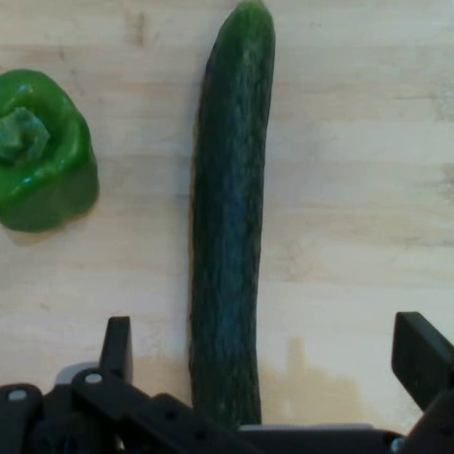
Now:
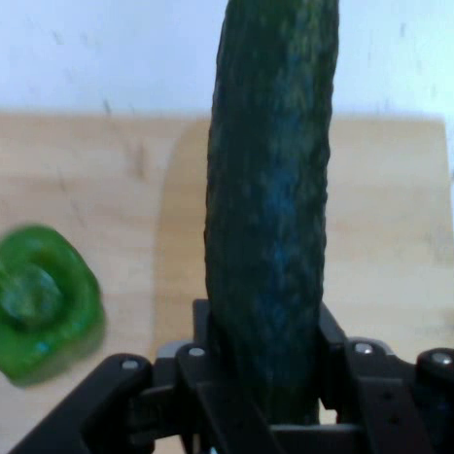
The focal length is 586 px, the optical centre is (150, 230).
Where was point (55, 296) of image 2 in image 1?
[44, 138]
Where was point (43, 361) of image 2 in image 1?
[29, 194]
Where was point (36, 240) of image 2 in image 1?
[23, 80]
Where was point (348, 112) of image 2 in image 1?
out of view
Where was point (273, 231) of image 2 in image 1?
moved
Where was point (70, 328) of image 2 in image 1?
[55, 163]
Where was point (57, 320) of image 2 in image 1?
[43, 157]
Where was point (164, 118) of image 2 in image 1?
out of view
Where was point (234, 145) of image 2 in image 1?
moved
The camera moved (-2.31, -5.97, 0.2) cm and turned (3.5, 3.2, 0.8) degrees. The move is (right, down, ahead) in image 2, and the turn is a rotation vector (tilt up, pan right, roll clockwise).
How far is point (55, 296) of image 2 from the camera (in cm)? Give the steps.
Match in image 1: (44, 138)
Lens distortion: small
Without the rotation = (44, 138) rotated by (-3.5, -3.2, -0.8) degrees = (10, 175)
Disparity in y = 175 - 296 = -121 px
Pixels from centre = 175 - 230 = -55 px
Depth = (focal length × move down - pixels from centre × move ahead) / disparity = (586 × (-5.97) - (-55) × 0.2) / (-121) = (-3498.42 - (-11)) / (-121) = -3487.42 / (-121) = 28.8 cm
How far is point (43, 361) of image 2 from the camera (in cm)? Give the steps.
Match in image 1: (29, 194)
Lens distortion: small
Without the rotation = (29, 194) rotated by (-3.5, -3.2, -0.8) degrees = (-6, 232)
Disparity in y = 232 - 361 = -129 px
Pixels from centre = 232 - 230 = 2 px
Depth = (focal length × move down - pixels from centre × move ahead) / disparity = (586 × (-5.97) - 2 × 0.2) / (-129) = (-3498.42 - 0.4) / (-129) = -3498.82 / (-129) = 27.1 cm
